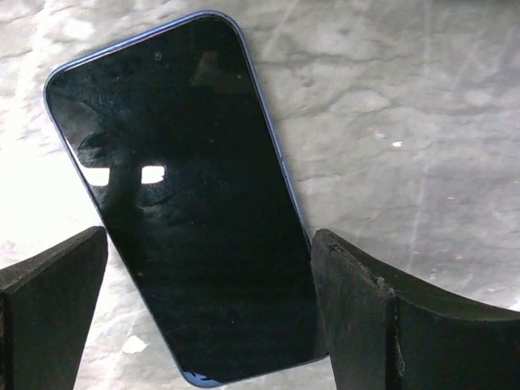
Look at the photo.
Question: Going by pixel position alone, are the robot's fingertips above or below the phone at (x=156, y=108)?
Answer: The robot's fingertips appear below the phone at (x=156, y=108) in the picture.

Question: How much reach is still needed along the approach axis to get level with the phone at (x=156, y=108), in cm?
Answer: 2.9 cm.

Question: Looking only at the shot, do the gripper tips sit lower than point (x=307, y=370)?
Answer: No.

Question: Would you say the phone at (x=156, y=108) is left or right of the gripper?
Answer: Hmm, left.

